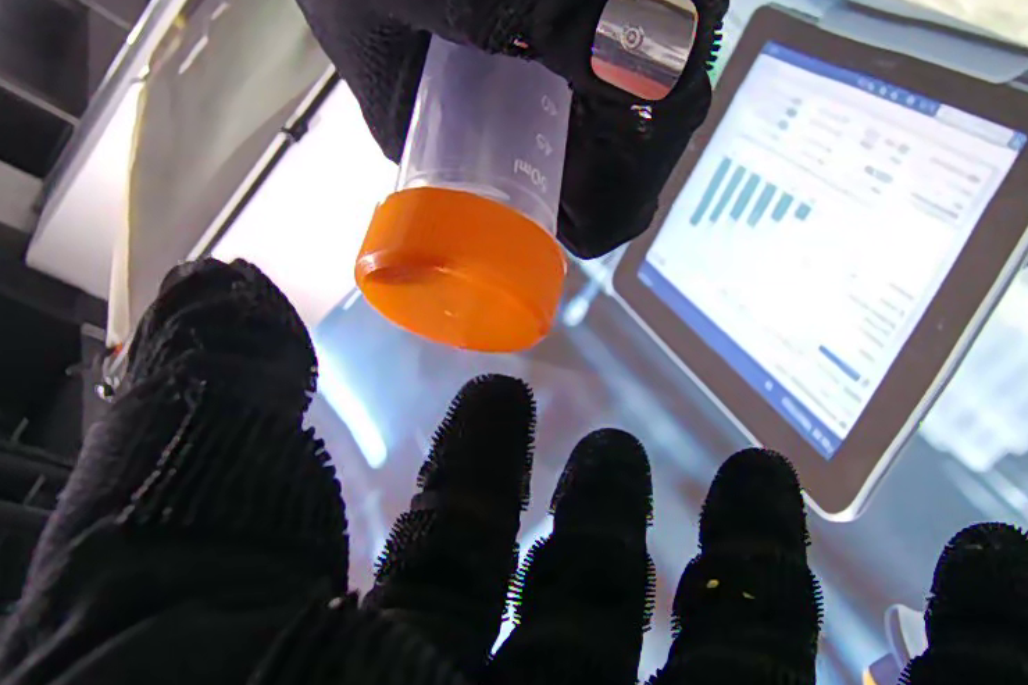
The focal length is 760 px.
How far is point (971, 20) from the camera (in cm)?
55.0
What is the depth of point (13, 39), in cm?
386.6
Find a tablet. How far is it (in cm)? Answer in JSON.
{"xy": [875, 170], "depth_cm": 71.1}
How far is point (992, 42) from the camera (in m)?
0.681
